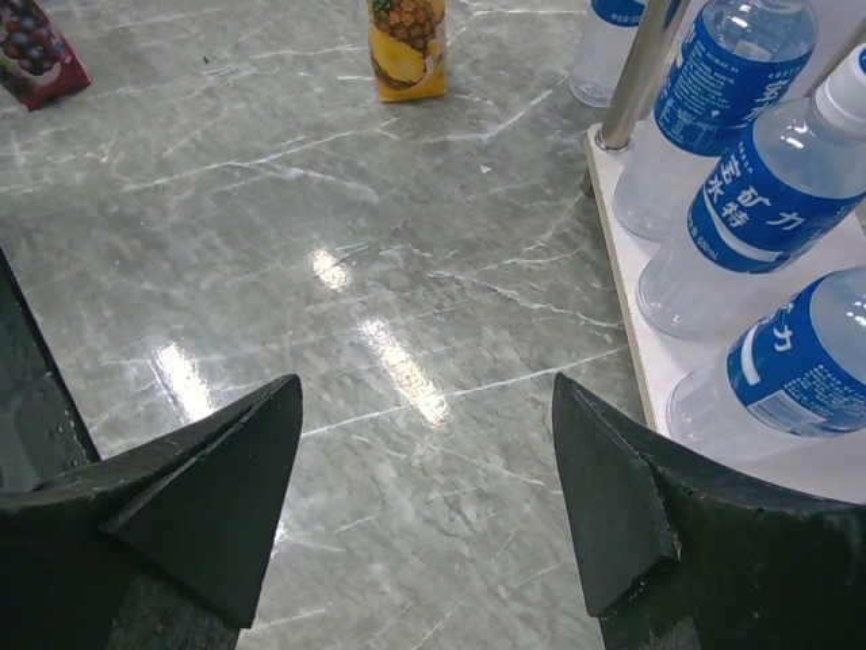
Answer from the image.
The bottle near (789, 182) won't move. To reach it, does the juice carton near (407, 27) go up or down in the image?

down

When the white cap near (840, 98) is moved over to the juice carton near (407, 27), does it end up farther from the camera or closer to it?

farther

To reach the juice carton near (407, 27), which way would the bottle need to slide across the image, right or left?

left

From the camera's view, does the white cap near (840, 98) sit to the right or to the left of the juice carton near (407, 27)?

right

